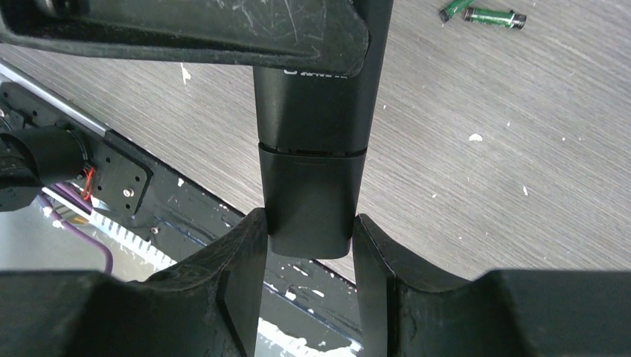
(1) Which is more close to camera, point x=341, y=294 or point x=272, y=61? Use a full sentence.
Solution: Out of point x=341, y=294 and point x=272, y=61, closest to the camera is point x=272, y=61.
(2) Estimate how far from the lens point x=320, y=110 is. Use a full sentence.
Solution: Relative to the camera, point x=320, y=110 sits at a depth of 10.0cm.
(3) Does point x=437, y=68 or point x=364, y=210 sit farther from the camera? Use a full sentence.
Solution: As for point x=437, y=68 and point x=364, y=210, the farther away is point x=364, y=210.
